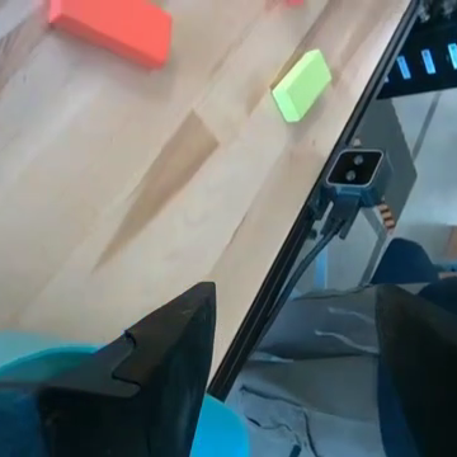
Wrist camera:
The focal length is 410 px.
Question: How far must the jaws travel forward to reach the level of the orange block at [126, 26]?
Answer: 5.6 in

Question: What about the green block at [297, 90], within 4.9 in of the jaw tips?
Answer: Nope

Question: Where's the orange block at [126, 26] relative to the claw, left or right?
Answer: Left

